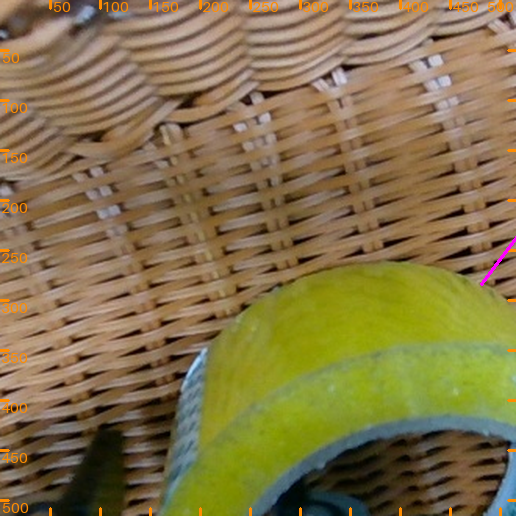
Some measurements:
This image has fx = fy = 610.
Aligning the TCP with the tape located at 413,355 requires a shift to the right.
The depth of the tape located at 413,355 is 0.105 m.
